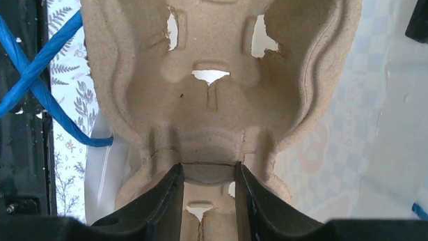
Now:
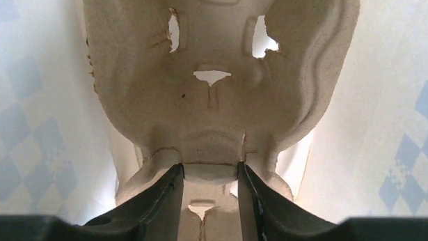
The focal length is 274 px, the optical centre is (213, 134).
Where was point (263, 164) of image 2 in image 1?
moved
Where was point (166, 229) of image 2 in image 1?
on the gripper
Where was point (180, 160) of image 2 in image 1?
moved
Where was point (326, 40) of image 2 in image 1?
moved
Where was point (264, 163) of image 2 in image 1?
moved
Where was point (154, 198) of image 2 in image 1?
on the gripper
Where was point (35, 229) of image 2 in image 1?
on the gripper
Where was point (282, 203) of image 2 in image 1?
on the gripper
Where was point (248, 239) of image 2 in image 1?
on the gripper
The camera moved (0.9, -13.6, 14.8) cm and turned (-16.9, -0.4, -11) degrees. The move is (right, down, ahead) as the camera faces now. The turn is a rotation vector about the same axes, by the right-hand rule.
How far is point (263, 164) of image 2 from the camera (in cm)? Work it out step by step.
Match in image 1: it moved, so can't triangulate
Estimated depth ≈ 14.0 cm
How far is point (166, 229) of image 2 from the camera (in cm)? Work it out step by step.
Match in image 1: it moves with the camera, so can't triangulate
Estimated depth ≈ 9.9 cm
